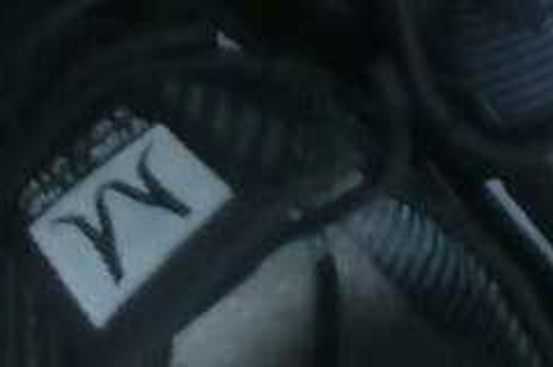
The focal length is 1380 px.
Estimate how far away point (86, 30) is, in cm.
22.1
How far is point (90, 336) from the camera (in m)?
0.182
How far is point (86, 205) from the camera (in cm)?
19.5
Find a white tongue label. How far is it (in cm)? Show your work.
Location: (136, 209)
Endpoints: (63, 279), (191, 151)
Span in pixels = √((191 − 63)² + (279 − 151)²) = 181 px
Real span ≈ 2.6 cm
Depth = focal length × real span ÷ span in pixels = 1380 × 2.6 ÷ 181 = 19.8 cm
